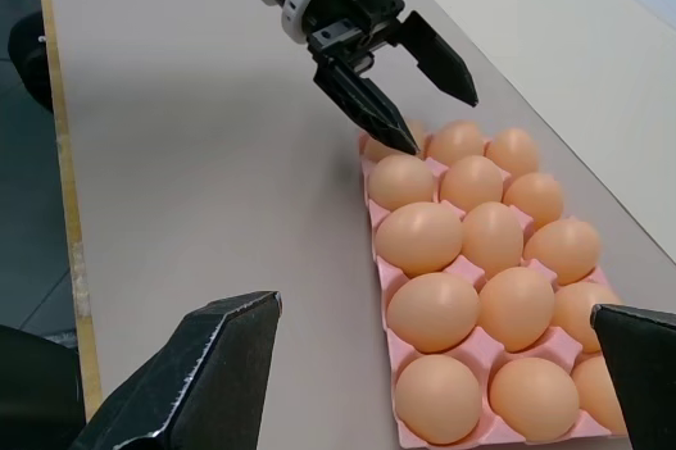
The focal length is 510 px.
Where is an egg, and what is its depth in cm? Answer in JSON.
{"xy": [438, 392], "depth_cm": 22.3}
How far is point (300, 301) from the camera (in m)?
0.291
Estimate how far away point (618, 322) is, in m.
0.095
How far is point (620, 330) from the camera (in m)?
0.094
